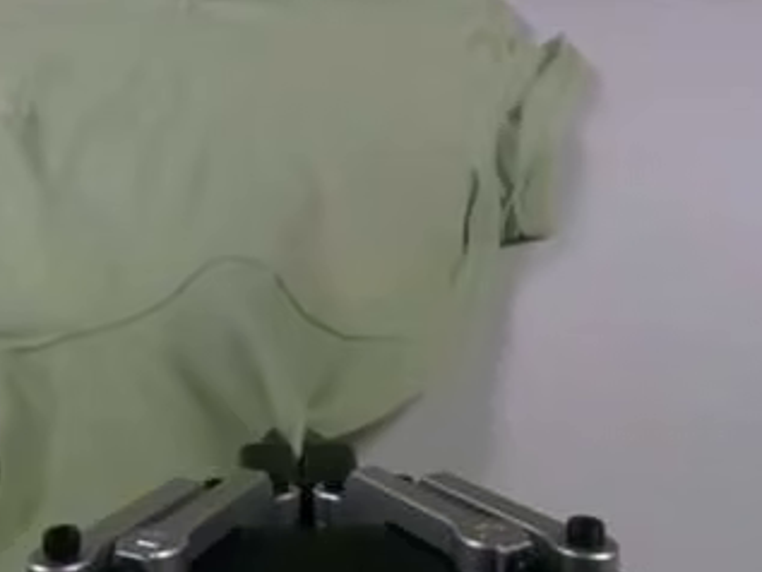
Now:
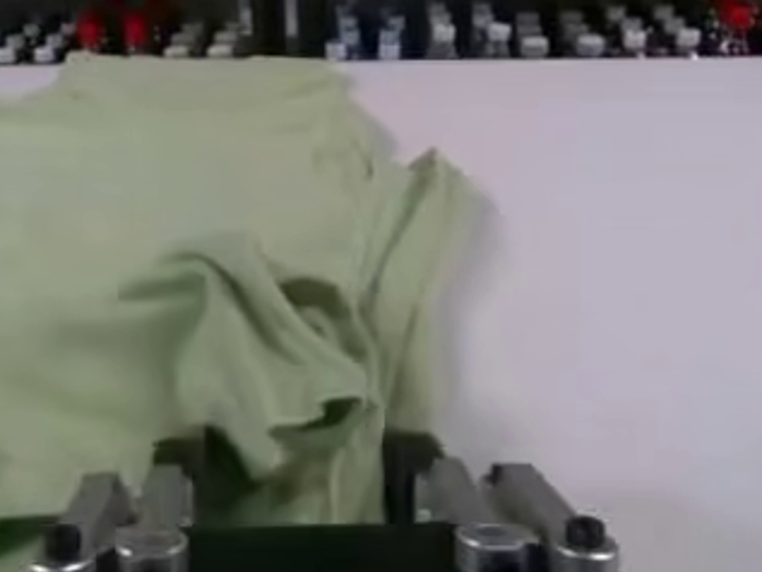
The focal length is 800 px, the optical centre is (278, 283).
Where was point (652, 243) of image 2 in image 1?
[663, 130]
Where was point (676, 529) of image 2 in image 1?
[625, 292]
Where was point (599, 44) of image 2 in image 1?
out of view
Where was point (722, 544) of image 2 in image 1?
[652, 300]
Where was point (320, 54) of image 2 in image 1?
out of view
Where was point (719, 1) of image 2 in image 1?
out of view
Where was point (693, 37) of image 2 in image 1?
out of view
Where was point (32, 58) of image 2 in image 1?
out of view
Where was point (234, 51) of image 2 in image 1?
out of view
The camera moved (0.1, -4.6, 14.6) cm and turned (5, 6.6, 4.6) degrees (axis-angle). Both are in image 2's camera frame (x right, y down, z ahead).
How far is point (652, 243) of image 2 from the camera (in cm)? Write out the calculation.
Same point in image 1: (663, 130)
Lens distortion: small
With the camera's turn undone = (663, 130) rotated by (-5, -6.6, -4.6) degrees = (541, 182)
Shift in x = 541 - 652 = -111 px
Pixels from centre = 541 - 278 = 263 px
Depth = (focal length * move right - pixels from centre * move ahead) / shift = (800 * 0.1 - 263 * 14.6) / (-111) = (80 - 3839.8) / (-111) = -3759.8 / (-111) = 33.9 cm
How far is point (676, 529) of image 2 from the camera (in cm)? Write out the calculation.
Same point in image 1: (625, 292)
Lens distortion: small
With the camera's turn undone = (625, 292) rotated by (-5, -6.6, -4.6) degrees = (524, 337)
Shift in y = 337 - 529 = -192 px
Pixels from centre = 337 - 283 = 54 px
Depth = (focal length * move down - pixels from centre * move ahead) / shift = (800 * (-4.6) - 54 * 14.6) / (-192) = (-3680 - 788.4) / (-192) = -4468.4 / (-192) = 23.3 cm
